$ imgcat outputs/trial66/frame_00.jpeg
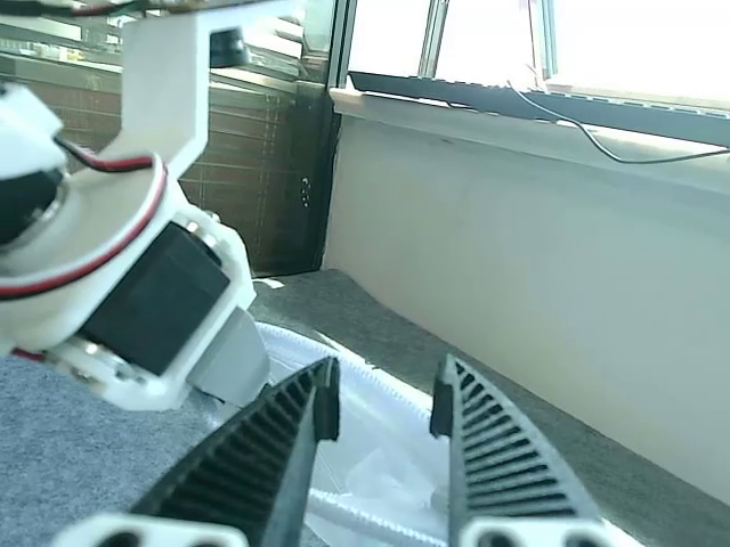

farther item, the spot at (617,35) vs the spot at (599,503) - The spot at (617,35)
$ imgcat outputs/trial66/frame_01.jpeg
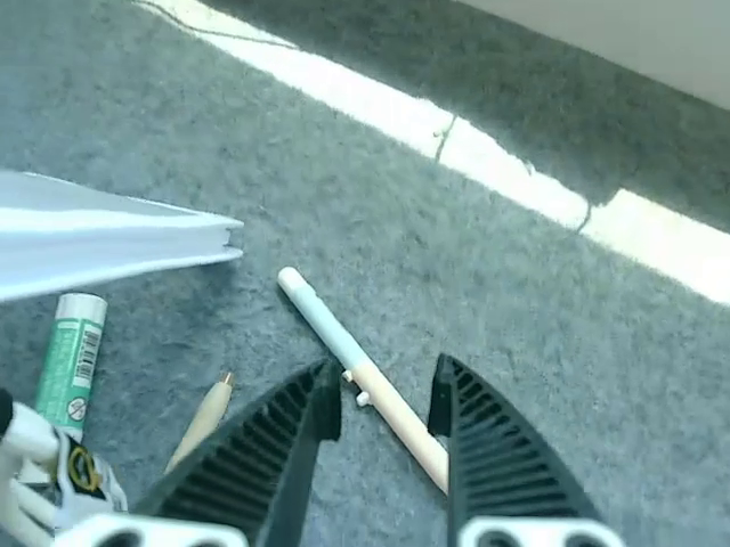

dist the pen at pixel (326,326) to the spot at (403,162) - 11.8cm
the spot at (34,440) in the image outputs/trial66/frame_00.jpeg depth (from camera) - 37.4cm
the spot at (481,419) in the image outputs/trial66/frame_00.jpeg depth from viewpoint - 10.2cm
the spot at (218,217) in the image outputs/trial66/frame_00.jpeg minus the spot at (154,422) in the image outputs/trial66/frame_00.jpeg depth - 29.6cm
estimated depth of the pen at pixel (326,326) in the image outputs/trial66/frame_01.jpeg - 24.5cm
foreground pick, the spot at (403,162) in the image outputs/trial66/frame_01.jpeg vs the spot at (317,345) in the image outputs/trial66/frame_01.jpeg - The spot at (317,345) in the image outputs/trial66/frame_01.jpeg
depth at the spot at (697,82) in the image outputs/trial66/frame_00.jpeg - 75.7cm
